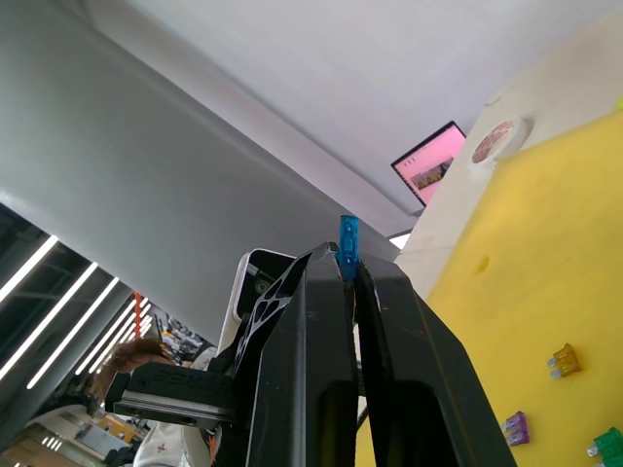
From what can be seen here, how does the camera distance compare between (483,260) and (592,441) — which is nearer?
(592,441)

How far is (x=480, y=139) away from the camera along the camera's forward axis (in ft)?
2.148

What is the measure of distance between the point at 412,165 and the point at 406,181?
9.8cm

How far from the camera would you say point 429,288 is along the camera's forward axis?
0.474m

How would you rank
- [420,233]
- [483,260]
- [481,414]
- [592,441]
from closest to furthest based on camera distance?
1. [481,414]
2. [592,441]
3. [483,260]
4. [420,233]

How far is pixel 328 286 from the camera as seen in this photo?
0.072m

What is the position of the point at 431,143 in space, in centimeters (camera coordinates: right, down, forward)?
(34.3, -24.6, 105.5)

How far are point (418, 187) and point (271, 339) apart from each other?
126.5 centimetres

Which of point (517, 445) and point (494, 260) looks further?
point (494, 260)

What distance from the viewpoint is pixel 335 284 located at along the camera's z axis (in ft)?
0.239

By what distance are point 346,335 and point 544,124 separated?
0.553 metres

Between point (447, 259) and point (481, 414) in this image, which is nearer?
point (481, 414)

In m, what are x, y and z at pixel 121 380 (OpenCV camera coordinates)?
(-0.057, 0.046, 0.116)

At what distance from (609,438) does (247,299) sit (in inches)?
7.38

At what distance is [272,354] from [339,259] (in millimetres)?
33

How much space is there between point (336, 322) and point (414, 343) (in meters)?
0.013

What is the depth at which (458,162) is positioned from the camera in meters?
0.661

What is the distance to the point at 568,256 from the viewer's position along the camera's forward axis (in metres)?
0.282

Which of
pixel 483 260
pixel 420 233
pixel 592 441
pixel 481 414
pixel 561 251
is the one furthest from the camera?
pixel 420 233

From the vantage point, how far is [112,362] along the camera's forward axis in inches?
35.29

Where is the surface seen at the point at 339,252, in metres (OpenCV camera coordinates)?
(0.007, 0.005, 0.091)

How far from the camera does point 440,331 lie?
6.6 centimetres

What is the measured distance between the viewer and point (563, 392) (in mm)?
214
